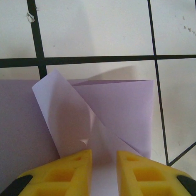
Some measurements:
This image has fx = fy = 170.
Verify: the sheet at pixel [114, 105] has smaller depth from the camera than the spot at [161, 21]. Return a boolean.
True
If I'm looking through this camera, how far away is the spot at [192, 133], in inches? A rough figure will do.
7 in.
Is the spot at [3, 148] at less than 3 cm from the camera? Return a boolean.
False
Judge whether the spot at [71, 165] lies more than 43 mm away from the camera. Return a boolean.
True
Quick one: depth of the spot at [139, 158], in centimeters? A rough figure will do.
8 cm.
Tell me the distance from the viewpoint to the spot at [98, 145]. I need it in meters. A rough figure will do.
0.10 m.
